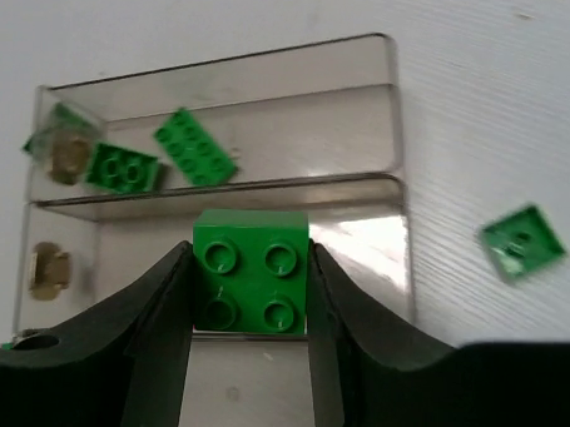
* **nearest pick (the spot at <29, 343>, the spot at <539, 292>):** The spot at <29, 343>.
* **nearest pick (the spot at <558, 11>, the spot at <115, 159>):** The spot at <558, 11>.
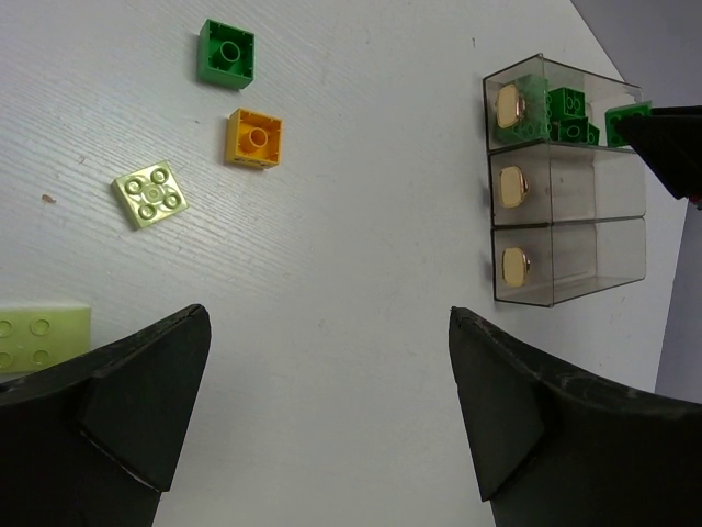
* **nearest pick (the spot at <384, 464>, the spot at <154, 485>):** The spot at <154, 485>.
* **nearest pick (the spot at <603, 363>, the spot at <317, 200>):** The spot at <317, 200>.
